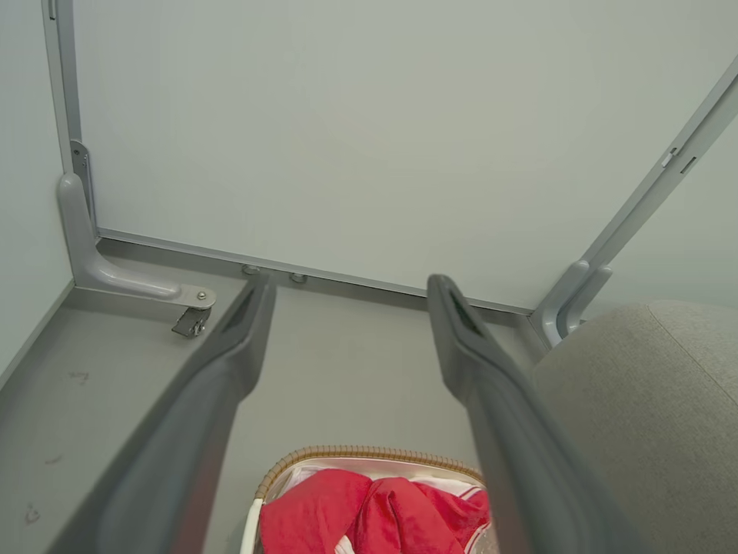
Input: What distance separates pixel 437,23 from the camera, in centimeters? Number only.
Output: 50.4
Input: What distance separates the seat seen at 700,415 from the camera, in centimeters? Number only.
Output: 43.3
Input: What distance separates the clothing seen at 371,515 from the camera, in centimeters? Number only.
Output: 37.5
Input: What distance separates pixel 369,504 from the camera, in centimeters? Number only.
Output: 38.2
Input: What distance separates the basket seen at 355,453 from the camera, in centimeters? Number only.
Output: 42.1
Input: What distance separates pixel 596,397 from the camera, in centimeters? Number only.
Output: 54.0
